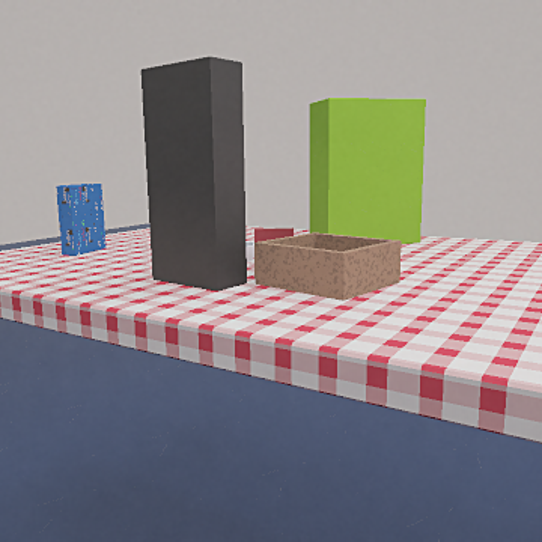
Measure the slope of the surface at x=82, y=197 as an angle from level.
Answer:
90°
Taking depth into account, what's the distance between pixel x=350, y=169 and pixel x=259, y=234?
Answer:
0.15 m
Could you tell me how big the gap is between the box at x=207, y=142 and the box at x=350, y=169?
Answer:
0.22 m
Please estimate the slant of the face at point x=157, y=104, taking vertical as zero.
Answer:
0°
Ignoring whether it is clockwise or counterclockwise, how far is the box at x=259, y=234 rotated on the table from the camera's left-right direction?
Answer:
3°
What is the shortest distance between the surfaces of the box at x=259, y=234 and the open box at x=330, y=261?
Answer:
0.19 m
